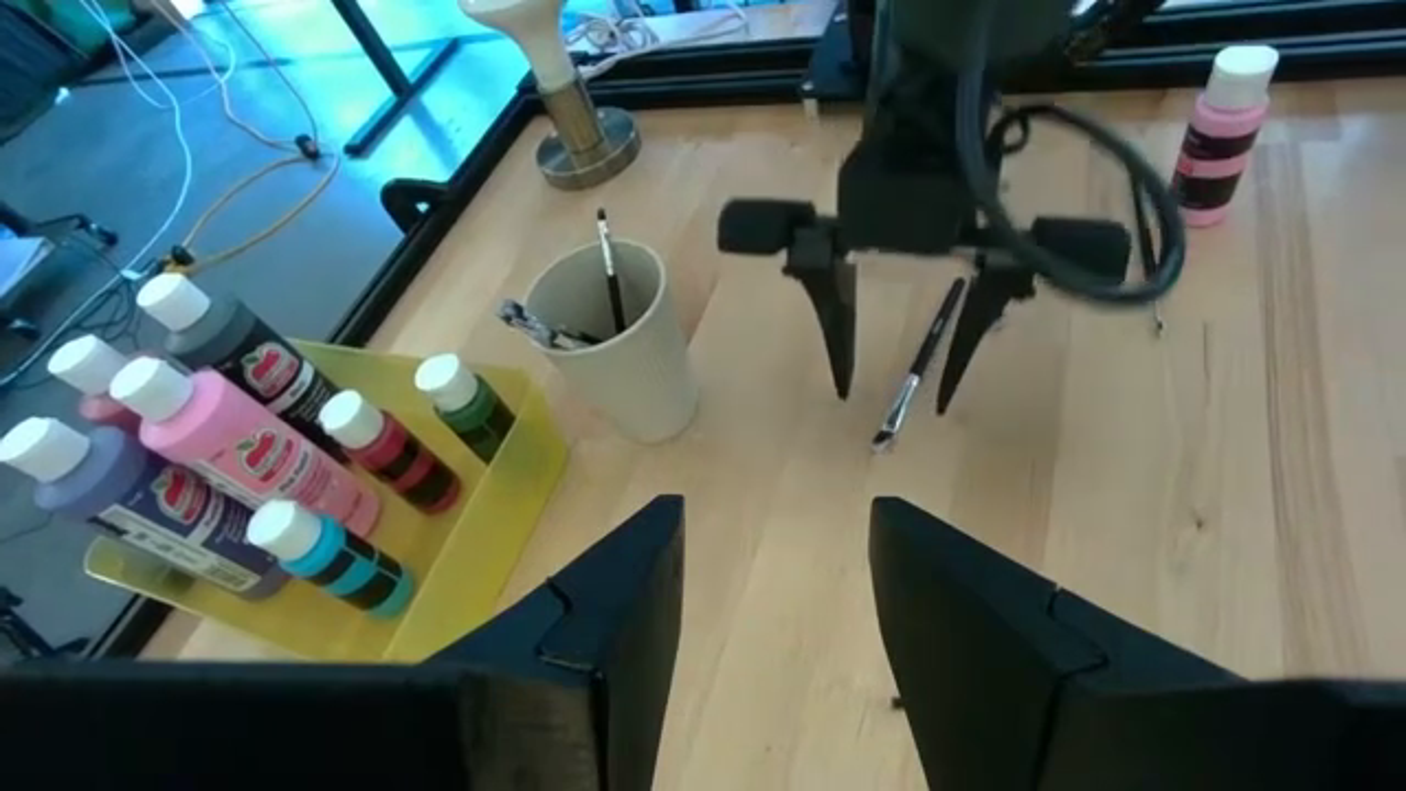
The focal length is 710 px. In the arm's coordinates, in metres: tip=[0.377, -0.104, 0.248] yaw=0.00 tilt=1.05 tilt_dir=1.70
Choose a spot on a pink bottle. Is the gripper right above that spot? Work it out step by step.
Pink bottle: at (1222, 132)
Where the gripper would land: below the picture
Gap right in the picture ≈ 0.239 m
Gap up in the picture ≈ 0.301 m
Picture right, in the arm's axes = (cos(yaw), sin(yaw)) = (cos(0.00), sin(0.00)) = (1.000, 0.000)
Picture up, in the arm's axes = (-sin(yaw), cos(yaw)) = (0.000, 1.000)
Move = gap right × picture right + gap up × picture up = 0.239 × (1.000, 0.000) + 0.301 × (0.000, 1.000) = (0.239, 0.301) m
New position = tip + move = (0.377, -0.104) + (0.239, 0.301) = (0.616, 0.197) m
Length of the move = √(0.239² + 0.301²) = 0.384 m
Lined up (within 0.02 m)? 0.384 ≥ 0.02, so no
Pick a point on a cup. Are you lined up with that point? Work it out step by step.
Cup: at (616, 343)
Where the gripper would land: below the picture
Gap right in the picture ≈ -0.091 m
Gap up in the picture ≈ 0.195 m
Picture right, in the arm's axes = (cos(yaw), sin(yaw)) = (cos(0.00), sin(0.00)) = (1.000, 0.000)
Picture up, in the arm's axes = (-sin(yaw), cos(yaw)) = (0.000, 1.000)
Move = gap right × picture right + gap up × picture up = -0.091 × (1.000, 0.000) + 0.195 × (0.000, 1.000) = (-0.091, 0.195) m
New position = tip + move = (0.377, -0.104) + (-0.091, 0.195) = (0.286, 0.091) m
Length of the move = √((-0.091)² + 0.195²) = 0.215 m
Lined up (within 0.02 m)? 0.215 ≥ 0.02, so no
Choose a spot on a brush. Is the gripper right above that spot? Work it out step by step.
Brush: at (923, 363)
Where the gripper would land: below the picture
Gap right in the picture ≈ 0.067 m
Gap up in the picture ≈ 0.233 m
Picture right, in the arm's axes = (cos(yaw), sin(yaw)) = (cos(0.00), sin(0.00)) = (1.000, 0.000)
Picture up, in the arm's axes = (-sin(yaw), cos(yaw)) = (0.000, 1.000)
Move = gap right × picture right + gap up × picture up = 0.067 × (1.000, 0.000) + 0.233 × (0.000, 1.000) = (0.067, 0.233) m
New position = tip + move = (0.377, -0.104) + (0.067, 0.233) = (0.444, 0.129) m
Length of the move = √(0.067² + 0.233²) = 0.242 m
Lined up (within 0.02 m)? 0.242 ≥ 0.02, so no
